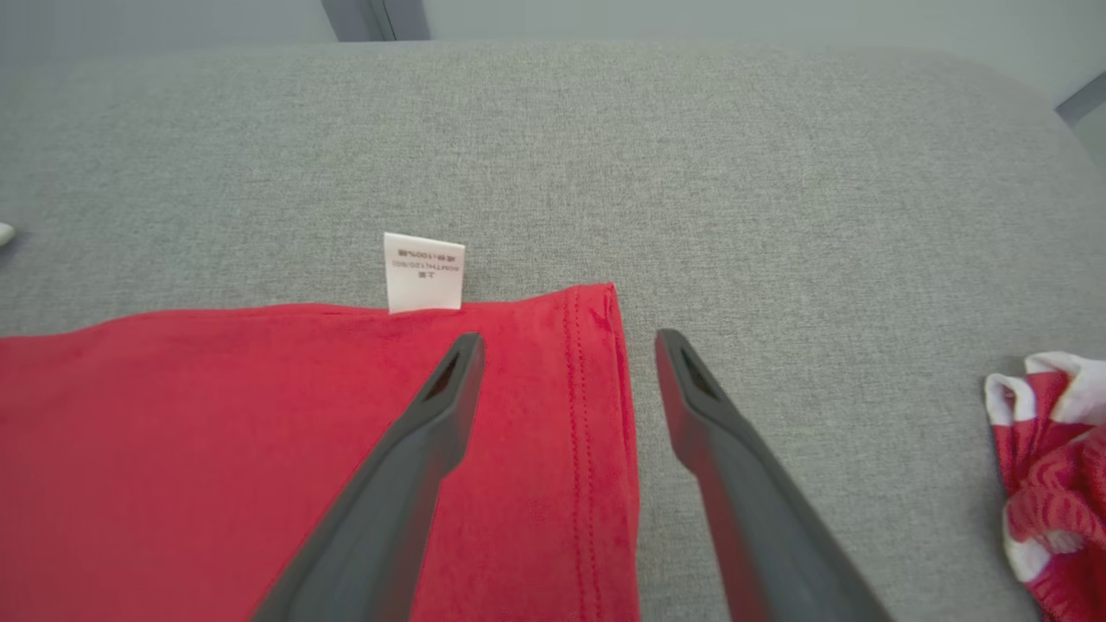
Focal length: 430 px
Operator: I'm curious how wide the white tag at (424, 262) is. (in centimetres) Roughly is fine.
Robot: 3
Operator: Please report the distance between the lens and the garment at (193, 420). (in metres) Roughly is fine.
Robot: 0.15
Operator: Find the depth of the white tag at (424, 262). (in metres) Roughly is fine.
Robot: 0.15
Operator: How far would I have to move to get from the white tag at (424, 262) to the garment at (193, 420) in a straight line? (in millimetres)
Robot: 99
